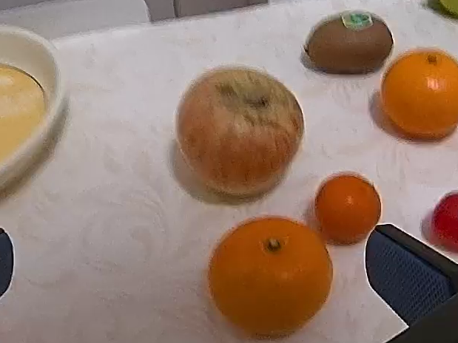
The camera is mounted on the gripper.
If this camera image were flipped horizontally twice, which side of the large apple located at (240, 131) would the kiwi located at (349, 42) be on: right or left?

right

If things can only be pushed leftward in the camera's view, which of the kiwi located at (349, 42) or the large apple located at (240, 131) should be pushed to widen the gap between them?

the large apple

